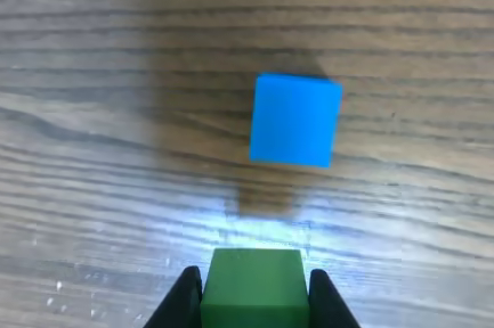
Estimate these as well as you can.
How broad is the blue cube located at (x=297, y=120)? Give it in inches.
1.0 in
Find the real distance, not the image one, between the blue cube located at (x=297, y=120) and the green cube located at (x=256, y=322). Give it in inches.
2.5 in
Which would the camera see as farther away: the blue cube located at (x=297, y=120) or the green cube located at (x=256, y=322)?
The blue cube
